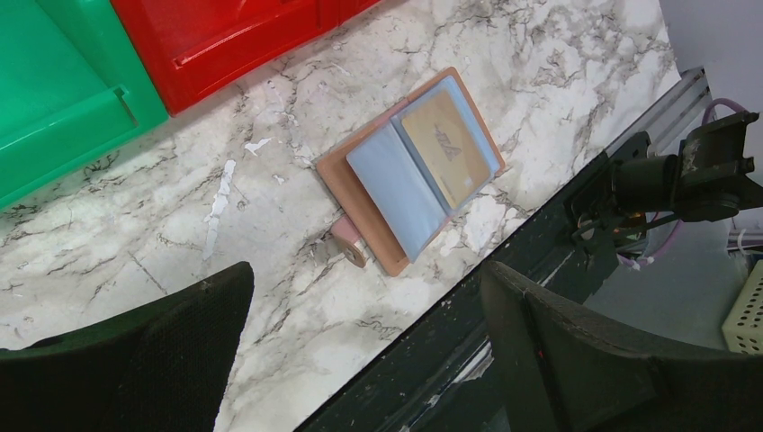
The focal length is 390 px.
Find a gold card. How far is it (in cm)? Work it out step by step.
Location: (433, 123)
Endpoints: (423, 104), (473, 192)
Size in the image = sqrt((473 - 423)**2 + (192 - 104)**2) = 101 px
Real size ~ 8.5 cm
Distance from the camera = focal length * real size / size in the image = 390 * 8.5 / 101 = 32.8 cm
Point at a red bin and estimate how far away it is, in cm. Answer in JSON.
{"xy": [202, 40], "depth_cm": 19.7}
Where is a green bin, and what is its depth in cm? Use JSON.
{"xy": [94, 107], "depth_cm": 17.2}
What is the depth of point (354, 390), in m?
0.29
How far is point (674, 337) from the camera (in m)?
0.54
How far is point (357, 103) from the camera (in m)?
0.29
